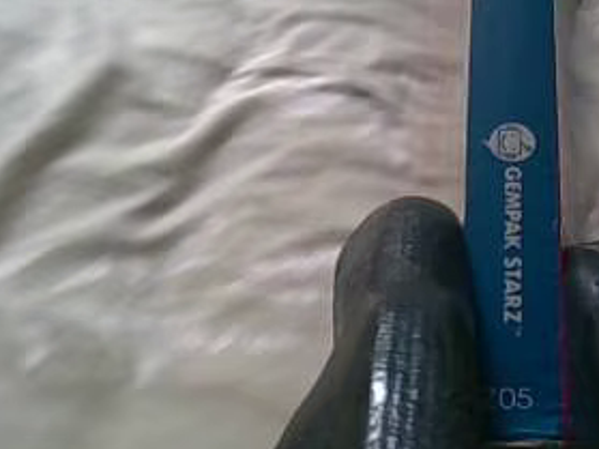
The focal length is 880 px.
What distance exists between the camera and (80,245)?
524 millimetres

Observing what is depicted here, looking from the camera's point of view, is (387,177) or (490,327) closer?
(490,327)

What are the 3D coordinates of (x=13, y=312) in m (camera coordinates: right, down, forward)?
(-0.149, 0.047, 0.489)

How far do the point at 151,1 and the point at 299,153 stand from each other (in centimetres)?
19.8

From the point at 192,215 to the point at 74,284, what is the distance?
0.267ft

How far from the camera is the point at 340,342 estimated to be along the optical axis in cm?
7.9

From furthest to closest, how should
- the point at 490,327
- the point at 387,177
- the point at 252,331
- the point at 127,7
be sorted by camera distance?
the point at 127,7 → the point at 387,177 → the point at 252,331 → the point at 490,327

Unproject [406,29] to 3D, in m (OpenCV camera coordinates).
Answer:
(0.086, -0.157, 0.690)

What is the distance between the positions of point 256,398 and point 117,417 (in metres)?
0.07

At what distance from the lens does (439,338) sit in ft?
0.23

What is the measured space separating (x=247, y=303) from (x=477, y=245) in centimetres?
41.7

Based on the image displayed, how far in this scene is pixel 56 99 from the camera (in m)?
0.61

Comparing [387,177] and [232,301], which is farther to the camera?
[387,177]

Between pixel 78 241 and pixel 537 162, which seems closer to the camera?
pixel 537 162

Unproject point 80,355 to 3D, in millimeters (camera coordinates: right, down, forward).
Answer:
(-111, 67, 471)

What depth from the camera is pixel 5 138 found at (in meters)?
0.58

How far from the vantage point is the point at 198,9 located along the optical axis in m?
0.69

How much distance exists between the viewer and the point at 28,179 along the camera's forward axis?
55.8cm

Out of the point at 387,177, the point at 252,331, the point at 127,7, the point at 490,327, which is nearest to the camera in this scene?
the point at 490,327

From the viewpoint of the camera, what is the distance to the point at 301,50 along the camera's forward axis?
66.7 centimetres

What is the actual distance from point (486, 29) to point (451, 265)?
1.30 inches

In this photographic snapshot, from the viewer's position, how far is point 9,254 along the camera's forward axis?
51.8 centimetres
